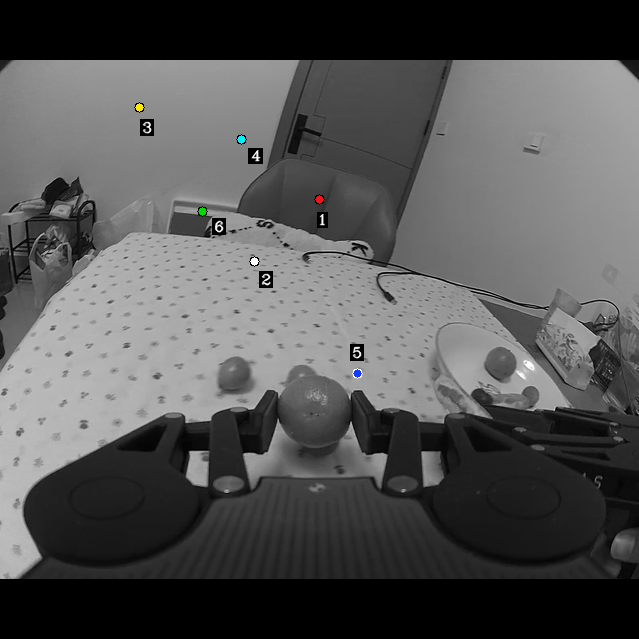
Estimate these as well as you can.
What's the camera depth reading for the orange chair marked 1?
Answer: Its depth is about 87.0 cm.
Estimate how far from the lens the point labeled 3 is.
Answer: Maybe 105.7 cm.
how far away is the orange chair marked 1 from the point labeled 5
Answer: It's about 73.5 cm.
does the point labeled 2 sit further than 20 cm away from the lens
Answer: Yes
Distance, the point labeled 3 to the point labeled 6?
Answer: Somewhere around 76.0 cm.
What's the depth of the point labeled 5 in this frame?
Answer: 28.1 cm from the camera.
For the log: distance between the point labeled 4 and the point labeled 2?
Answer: Roughly 132.0 cm in a straight line.
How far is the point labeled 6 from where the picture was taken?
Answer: I'd estimate 146.8 cm.
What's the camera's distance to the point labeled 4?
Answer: About 133.9 cm from the camera.
